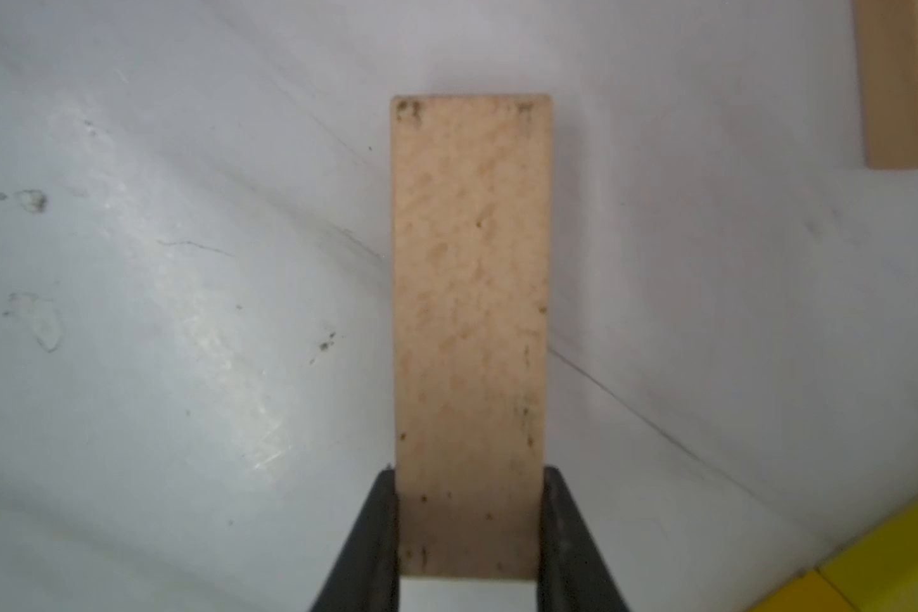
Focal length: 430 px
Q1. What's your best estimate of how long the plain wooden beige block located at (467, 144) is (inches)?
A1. 3.4

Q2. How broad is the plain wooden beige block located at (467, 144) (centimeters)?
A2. 2.9

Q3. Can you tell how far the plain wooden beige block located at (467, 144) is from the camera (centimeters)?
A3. 7.7

